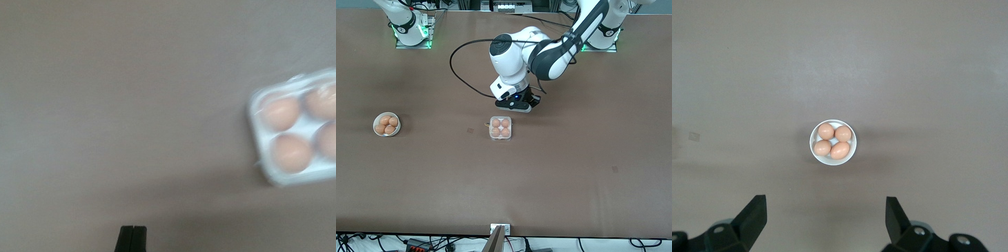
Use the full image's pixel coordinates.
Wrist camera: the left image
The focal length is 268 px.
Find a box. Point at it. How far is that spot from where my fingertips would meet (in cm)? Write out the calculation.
Where the fingertips would meet: at (133, 241), depth ~ 16.4 cm
Box: at (310, 127), depth ~ 26.4 cm
Forward = object depth - fingertip depth = 26.4 - 16.4 = 10.0 cm
Right of the fingertips ~ 17.0 cm
Down from the fingertips ~ -7.5 cm
Total distance = sqrt(forward**2 + right**2 + down**2) = sqrt(10.0**2 + 17.0**2 + (-7.5)**2) = 21.1 cm
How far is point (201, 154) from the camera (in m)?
0.336
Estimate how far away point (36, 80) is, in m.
0.413
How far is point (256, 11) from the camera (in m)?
0.300
